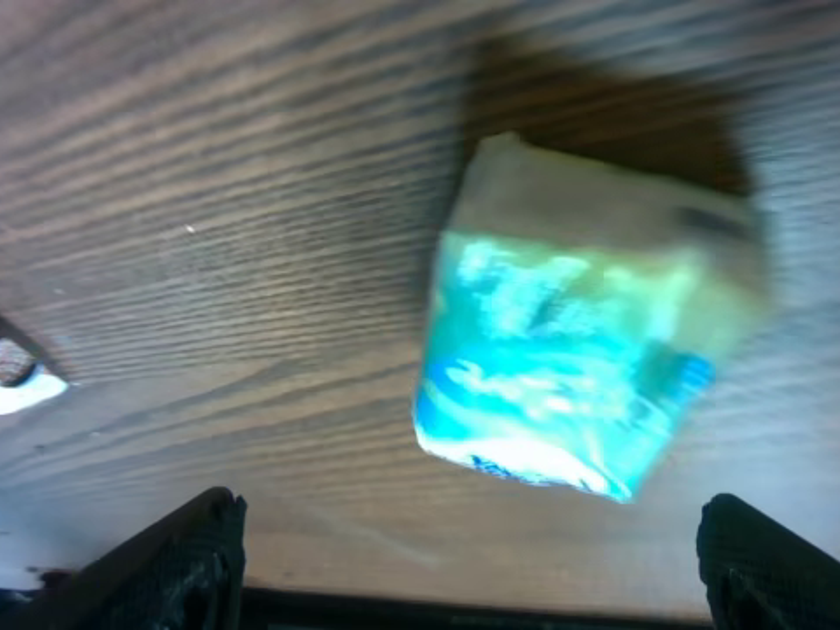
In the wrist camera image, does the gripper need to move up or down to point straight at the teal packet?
In my own camera frame, to point at the teal packet I have to go up.
